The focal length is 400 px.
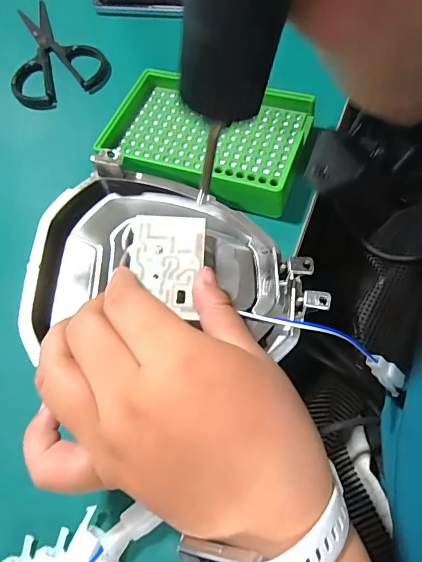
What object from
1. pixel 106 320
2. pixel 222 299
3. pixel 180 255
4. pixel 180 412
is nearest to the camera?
pixel 180 412

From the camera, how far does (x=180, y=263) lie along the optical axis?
21.3 centimetres

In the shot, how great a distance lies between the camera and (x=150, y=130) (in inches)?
11.78

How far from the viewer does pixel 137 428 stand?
0.493 ft

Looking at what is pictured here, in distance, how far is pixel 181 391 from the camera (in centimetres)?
14.8

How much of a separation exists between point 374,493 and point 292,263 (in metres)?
0.179

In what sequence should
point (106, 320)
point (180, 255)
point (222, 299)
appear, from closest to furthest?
point (106, 320) < point (222, 299) < point (180, 255)

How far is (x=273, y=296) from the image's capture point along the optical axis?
223 mm

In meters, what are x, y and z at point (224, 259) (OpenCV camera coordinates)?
(0.007, -0.012, 0.229)

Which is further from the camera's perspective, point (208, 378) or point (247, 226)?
point (247, 226)

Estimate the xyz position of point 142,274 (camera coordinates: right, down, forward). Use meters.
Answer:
(-0.036, -0.004, 0.210)

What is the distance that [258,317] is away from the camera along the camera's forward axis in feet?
0.707

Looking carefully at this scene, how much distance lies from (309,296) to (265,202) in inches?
2.94

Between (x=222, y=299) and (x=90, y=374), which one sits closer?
(x=90, y=374)

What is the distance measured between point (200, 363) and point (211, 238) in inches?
3.93

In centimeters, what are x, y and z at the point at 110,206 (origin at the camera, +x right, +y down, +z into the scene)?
(-6.3, -4.7, 25.0)

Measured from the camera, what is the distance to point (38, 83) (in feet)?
1.219

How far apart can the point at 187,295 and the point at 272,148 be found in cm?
13.4

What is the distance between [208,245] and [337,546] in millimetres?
153

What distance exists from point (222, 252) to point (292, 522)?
13.5 centimetres

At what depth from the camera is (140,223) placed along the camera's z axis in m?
0.222

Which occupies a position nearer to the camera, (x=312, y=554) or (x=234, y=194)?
(x=312, y=554)

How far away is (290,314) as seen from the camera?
8.89 inches
